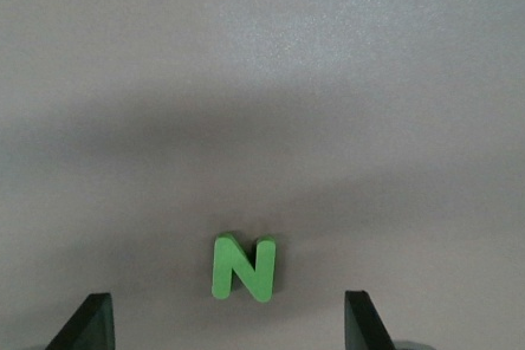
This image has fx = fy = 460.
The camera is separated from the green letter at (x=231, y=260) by 0.223 meters.
